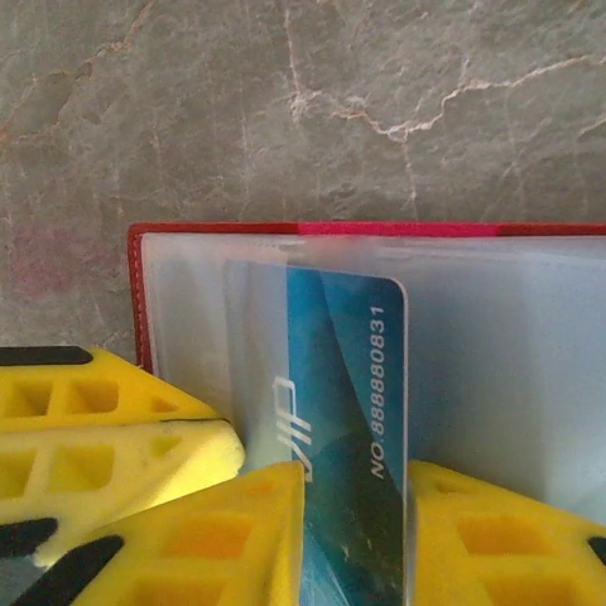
Which vertical direction in the frame moves the gripper away from the red card holder at pixel column 448, row 230? -> down
Tell me if the red card holder at pixel column 448, row 230 is up or down from the blue card at pixel column 345, row 366 in this photo. -> up
Looking at this image, would you say the red card holder at pixel column 448, row 230 sits to the right of the gripper? Reply YES or NO. -> YES.
Keeping the blue card at pixel column 345, row 366 where it is, which way must the red card holder at pixel column 448, row 230 be moved to reach it, right or left? -> left
